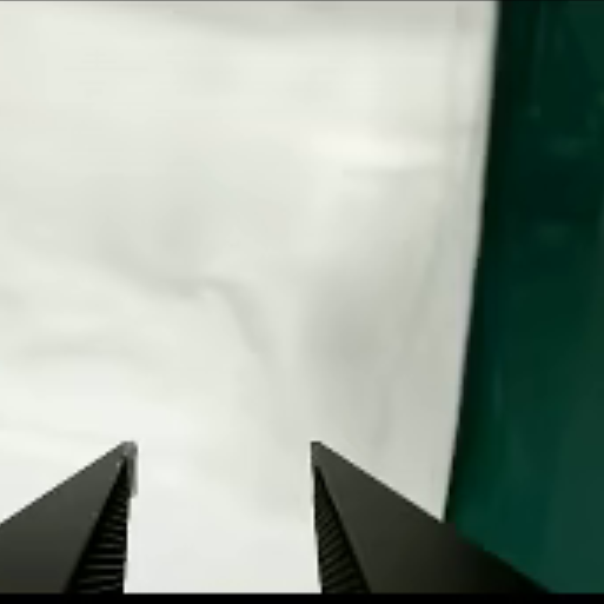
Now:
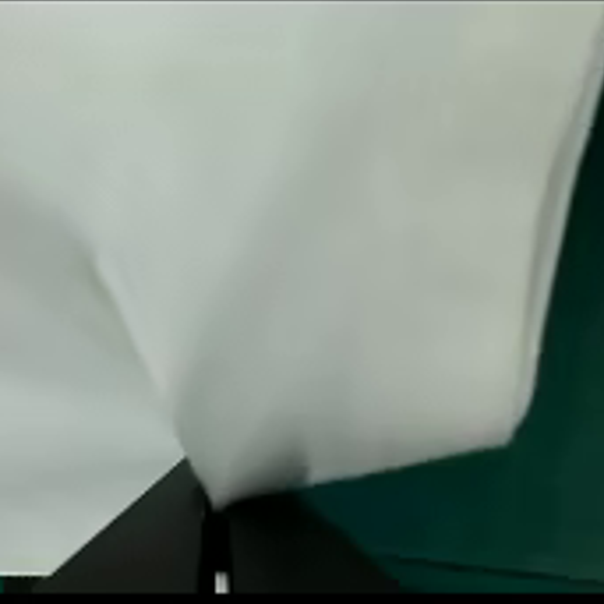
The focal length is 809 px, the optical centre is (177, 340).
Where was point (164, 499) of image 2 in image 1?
on the gripper
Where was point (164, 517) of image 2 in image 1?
on the gripper
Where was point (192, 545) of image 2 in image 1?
on the gripper
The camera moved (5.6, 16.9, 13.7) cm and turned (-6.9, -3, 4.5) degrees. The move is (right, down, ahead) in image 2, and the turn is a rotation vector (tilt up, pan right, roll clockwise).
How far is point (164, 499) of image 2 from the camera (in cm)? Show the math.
Match in image 1: it moves with the camera, so can't triangulate
Depth by eye ≈ 13.5 cm
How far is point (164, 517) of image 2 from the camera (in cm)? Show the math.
Match in image 1: it moves with the camera, so can't triangulate
Depth by eye ≈ 12.8 cm
